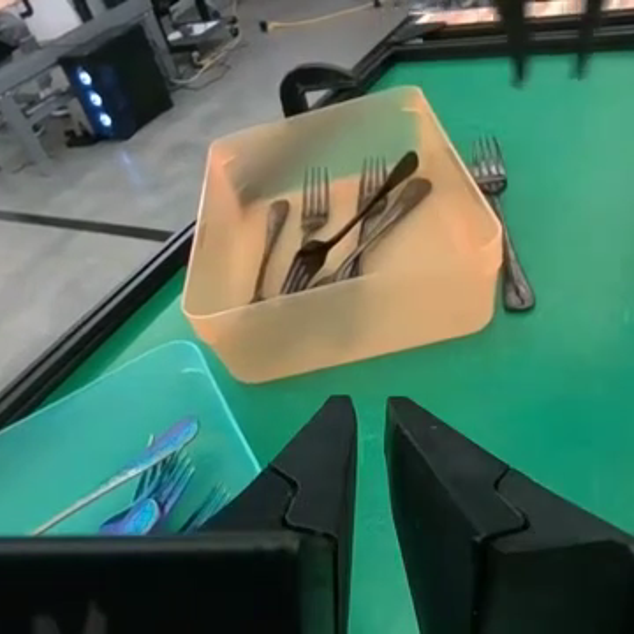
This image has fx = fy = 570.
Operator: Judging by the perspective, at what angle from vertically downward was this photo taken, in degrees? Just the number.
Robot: 50
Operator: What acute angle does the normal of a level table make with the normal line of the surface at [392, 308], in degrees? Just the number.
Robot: 84
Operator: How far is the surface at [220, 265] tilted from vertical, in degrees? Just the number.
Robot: 5
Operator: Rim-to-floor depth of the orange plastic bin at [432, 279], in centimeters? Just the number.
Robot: 6.4
